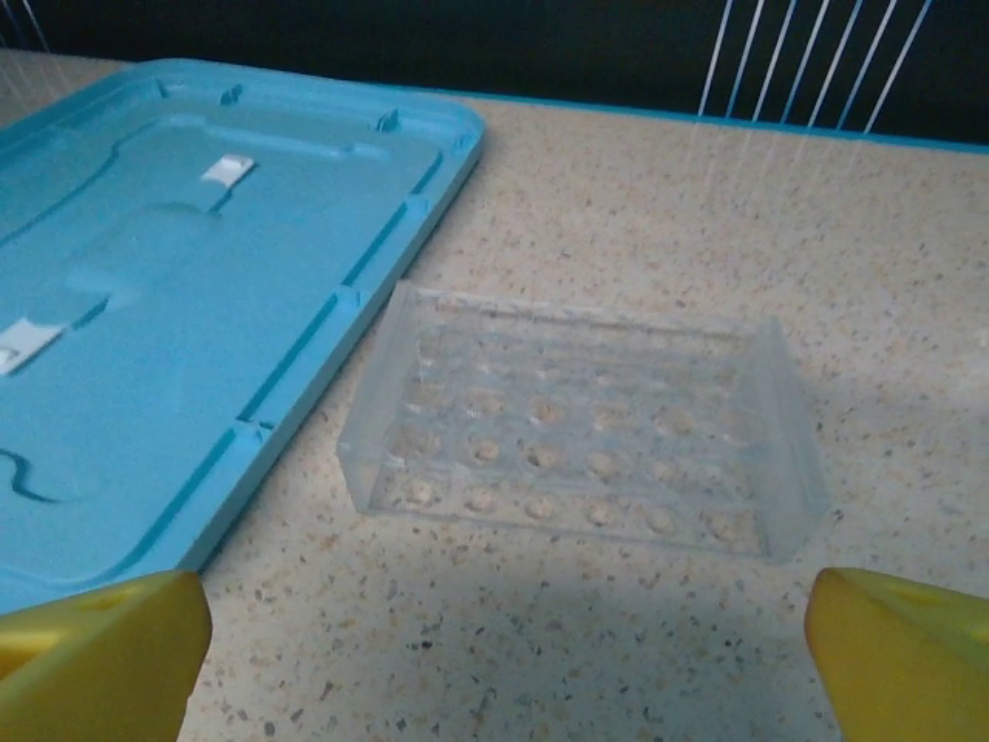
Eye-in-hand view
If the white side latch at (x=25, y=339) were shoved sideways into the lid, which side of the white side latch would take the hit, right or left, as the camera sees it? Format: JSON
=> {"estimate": "right"}
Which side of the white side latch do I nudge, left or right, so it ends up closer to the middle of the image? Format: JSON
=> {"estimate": "left"}
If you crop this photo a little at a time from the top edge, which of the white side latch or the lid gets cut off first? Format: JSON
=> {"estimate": "the lid"}
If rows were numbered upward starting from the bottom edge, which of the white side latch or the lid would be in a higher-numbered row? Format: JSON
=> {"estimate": "the lid"}
